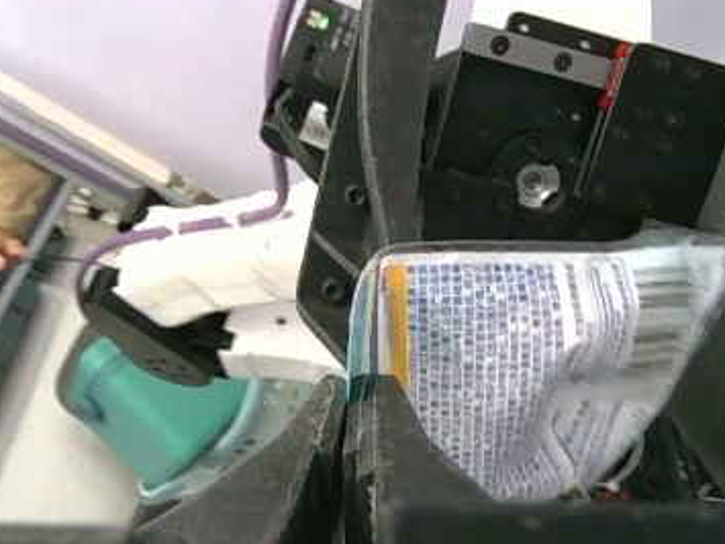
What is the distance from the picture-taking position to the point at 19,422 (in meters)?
1.82

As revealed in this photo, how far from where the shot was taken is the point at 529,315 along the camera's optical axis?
0.491 feet

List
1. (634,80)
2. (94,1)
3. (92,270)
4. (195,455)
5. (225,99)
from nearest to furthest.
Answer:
(634,80), (92,270), (94,1), (225,99), (195,455)

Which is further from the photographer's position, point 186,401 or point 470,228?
point 186,401

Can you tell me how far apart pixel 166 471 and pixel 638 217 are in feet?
2.24

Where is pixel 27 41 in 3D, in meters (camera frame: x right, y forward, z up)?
(-0.291, 0.713, 0.200)

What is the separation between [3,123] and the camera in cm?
74.2

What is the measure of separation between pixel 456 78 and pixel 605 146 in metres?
0.05

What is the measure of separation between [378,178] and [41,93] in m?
0.63

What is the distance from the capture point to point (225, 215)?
468 mm

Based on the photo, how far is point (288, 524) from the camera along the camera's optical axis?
0.246ft

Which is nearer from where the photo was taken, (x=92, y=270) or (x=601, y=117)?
(x=601, y=117)

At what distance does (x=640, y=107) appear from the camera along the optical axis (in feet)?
0.78

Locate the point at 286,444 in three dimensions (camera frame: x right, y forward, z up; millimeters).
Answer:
(-10, 103, -22)

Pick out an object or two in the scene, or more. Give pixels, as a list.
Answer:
- printed packet [558,358]

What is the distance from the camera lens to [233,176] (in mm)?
810

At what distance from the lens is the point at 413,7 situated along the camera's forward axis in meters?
0.22

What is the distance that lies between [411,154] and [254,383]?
0.65 meters
